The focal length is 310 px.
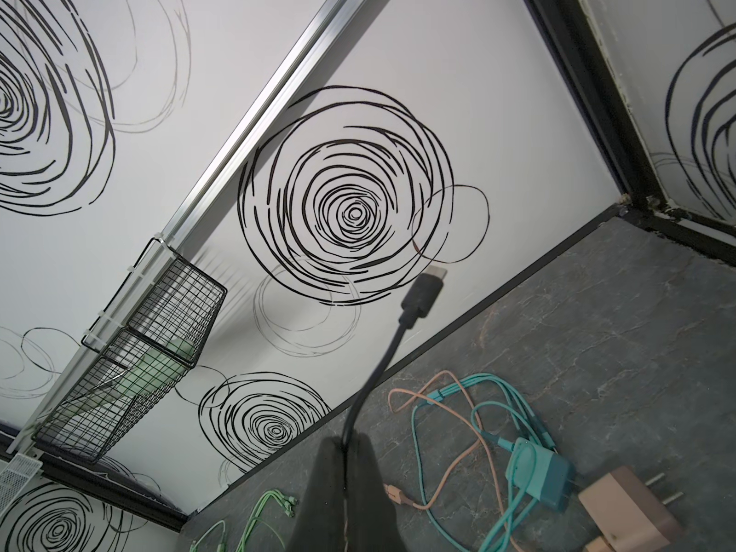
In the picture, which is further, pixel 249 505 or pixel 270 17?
pixel 249 505

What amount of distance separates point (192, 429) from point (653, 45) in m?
0.95

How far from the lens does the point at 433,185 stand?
457mm

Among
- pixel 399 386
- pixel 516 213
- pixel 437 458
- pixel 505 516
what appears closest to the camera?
pixel 505 516

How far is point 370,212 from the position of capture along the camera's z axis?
472 mm

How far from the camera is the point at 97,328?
0.48 meters

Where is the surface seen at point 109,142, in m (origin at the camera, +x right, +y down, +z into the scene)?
(-0.354, -0.170, 0.391)

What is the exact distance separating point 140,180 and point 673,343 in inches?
25.59

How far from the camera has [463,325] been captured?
541mm

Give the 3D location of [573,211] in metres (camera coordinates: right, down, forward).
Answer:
(0.300, -0.090, 0.482)

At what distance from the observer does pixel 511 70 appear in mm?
395

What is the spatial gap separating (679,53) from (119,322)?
2.497ft

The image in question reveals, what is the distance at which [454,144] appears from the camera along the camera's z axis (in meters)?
0.43

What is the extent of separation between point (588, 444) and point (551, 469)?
0.160ft

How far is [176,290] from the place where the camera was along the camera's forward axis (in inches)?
18.35

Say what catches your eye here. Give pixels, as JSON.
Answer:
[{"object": "black cable", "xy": [383, 364]}]

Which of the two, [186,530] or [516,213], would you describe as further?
[186,530]

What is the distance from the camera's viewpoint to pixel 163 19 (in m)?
0.34
